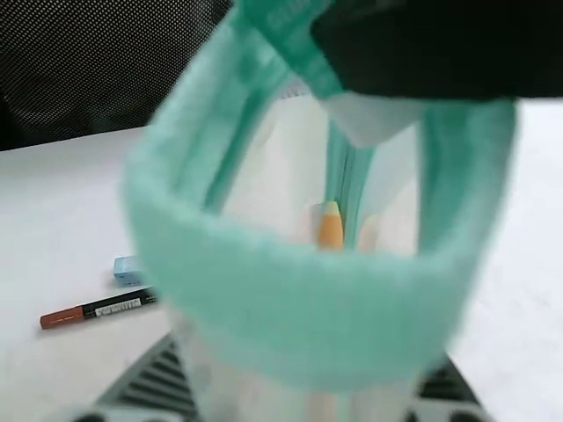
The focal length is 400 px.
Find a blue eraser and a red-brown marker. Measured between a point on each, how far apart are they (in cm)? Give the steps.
Blue eraser: pixel (127, 268), depth ≈ 28.6 cm
Red-brown marker: pixel (101, 308), depth ≈ 26.8 cm
Difference across the image ≈ 2.6 cm
Depth difference = 28.6 - 26.8 = 1.8 cm
Total distance = √(difference across the image² + depth difference²) = √(2.6² + 1.8²) = 3.2 cm
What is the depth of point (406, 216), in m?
0.353
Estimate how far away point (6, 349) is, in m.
0.248
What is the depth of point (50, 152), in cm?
41.4
